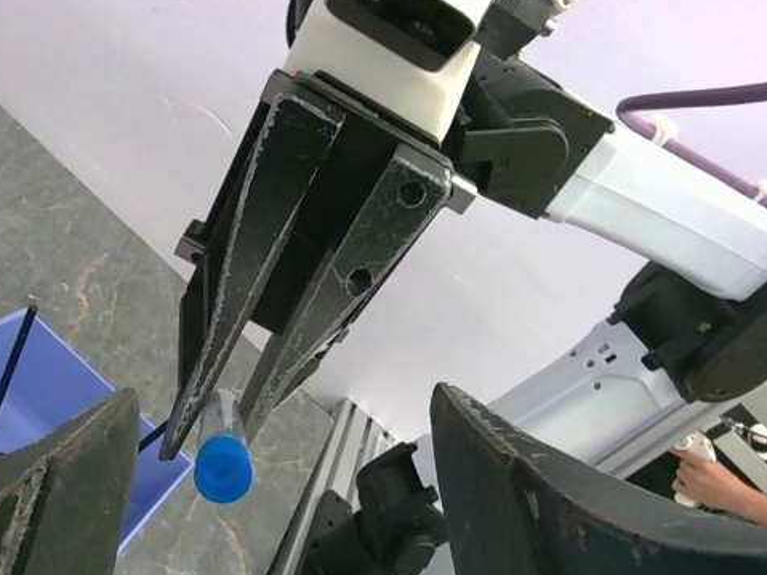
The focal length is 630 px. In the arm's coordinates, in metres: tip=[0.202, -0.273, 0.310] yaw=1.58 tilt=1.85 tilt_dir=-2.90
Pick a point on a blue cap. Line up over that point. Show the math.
Blue cap: pixel (221, 463)
Spot straight below the gripper: (253, 438)
Gap right in the image ≈ -0.008 m
Gap up in the image ≈ -0.016 m
Image right, in the arm's axes = (cos(yaw), sin(yaw)) = (cos(1.58), sin(1.58)) = (-0.009, 1.000)
Image up, in the arm's axes = (-sin(yaw), cos(yaw)) = (-1.000, -0.009)
Move = gap right × image right + gap up × image up = -0.008 × (-0.009, 1.000) + (-0.016) × (-1.000, -0.009) = (0.016, -0.008) m
New position = tip + move = (0.202, -0.273) + (0.016, -0.008) = (0.218, -0.281) m
Length of the move = √(0.016² + (-0.008)²) = 0.018 m
Lined up before moving (within 0.02 m)? 0.018 < 0.02, so yes
